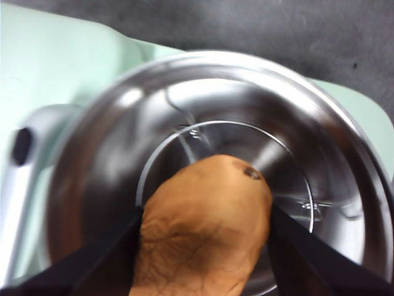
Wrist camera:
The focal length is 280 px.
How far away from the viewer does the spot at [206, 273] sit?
0.096 metres

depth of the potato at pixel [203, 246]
0.094 metres

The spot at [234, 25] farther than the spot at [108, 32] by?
0.067 metres

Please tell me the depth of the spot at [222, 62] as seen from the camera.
0.119 metres

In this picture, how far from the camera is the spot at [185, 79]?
0.126 metres

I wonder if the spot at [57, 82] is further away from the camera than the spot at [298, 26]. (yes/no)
no

